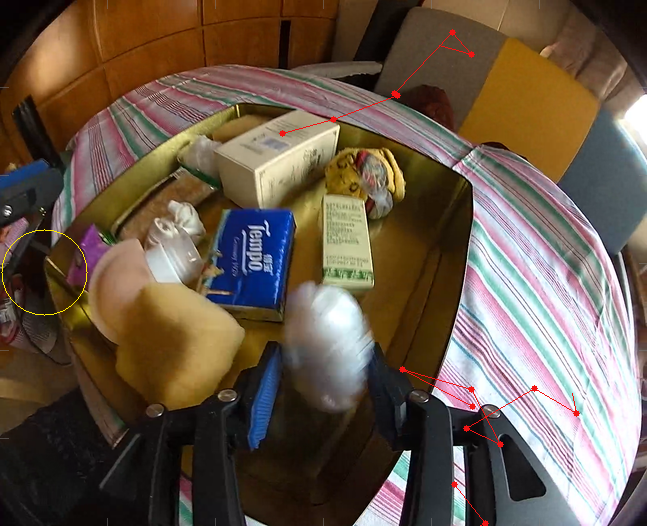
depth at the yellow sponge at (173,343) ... 9.7 centimeters.
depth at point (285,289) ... 15.2 centimeters.
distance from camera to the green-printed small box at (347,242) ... 15.1 centimeters.
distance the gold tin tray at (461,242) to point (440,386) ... 10.3 centimeters.
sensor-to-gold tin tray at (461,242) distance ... 15.5 centimeters.
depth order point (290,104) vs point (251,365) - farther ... Point (290,104).
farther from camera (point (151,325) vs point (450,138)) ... Point (450,138).
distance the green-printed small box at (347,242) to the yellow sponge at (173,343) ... 11.3 centimeters.
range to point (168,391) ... 9.2 centimeters.
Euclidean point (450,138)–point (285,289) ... 38.3 centimeters.
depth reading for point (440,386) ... 15.3 centimeters.
